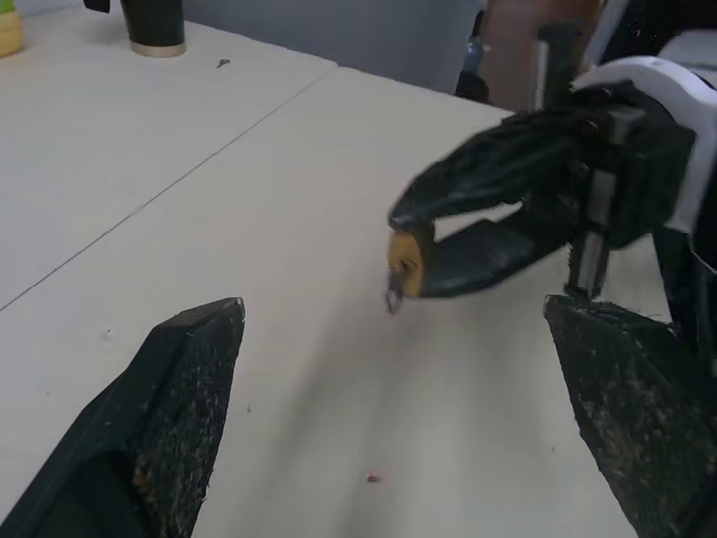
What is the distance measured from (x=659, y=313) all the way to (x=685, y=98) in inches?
8.82

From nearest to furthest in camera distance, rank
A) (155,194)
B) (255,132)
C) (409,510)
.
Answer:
(409,510)
(155,194)
(255,132)

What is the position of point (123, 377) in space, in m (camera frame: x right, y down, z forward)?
(-0.035, 0.016, 0.065)

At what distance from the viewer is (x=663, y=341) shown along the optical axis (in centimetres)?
7.0

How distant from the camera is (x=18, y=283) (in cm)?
27.3

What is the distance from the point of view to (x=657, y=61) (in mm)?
155

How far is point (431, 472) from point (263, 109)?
0.427 meters

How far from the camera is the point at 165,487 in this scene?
0.205 feet

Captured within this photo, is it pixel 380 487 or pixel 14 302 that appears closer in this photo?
pixel 380 487

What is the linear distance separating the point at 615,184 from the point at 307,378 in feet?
0.580

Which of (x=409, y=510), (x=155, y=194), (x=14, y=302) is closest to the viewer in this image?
(x=409, y=510)

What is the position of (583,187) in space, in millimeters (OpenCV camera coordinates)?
(75, -28, 146)

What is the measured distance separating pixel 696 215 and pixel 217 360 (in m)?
0.170

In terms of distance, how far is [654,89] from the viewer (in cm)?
15.0

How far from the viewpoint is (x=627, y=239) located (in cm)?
14.9

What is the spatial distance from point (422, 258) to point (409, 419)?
0.414ft

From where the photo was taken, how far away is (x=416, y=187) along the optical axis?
133mm

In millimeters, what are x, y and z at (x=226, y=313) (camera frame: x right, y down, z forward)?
(-27, 9, 91)

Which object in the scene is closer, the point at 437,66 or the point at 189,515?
the point at 189,515

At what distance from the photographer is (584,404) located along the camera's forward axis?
85 millimetres

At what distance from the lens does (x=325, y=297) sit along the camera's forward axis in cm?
29.0

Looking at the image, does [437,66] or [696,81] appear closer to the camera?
[696,81]

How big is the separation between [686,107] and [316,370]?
0.203 m
